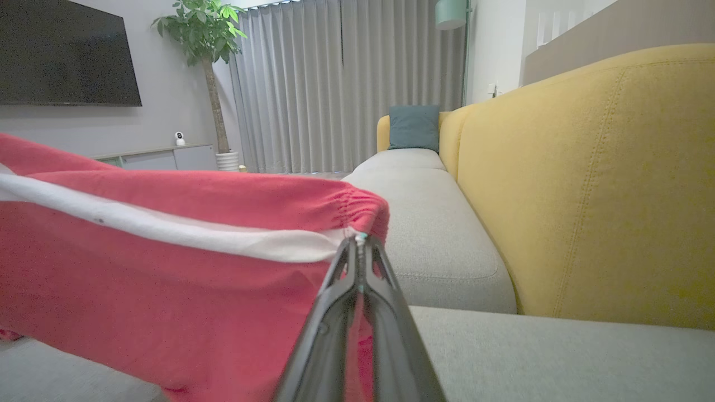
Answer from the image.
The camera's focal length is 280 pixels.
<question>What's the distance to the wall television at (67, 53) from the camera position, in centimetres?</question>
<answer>182.7</answer>
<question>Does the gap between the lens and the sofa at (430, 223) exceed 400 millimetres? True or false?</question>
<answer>true</answer>
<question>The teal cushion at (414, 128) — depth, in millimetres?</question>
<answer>2524</answer>
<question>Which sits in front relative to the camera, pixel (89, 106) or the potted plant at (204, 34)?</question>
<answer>pixel (89, 106)</answer>
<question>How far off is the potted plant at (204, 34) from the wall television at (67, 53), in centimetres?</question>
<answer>124.4</answer>
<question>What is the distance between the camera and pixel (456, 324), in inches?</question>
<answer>12.0</answer>
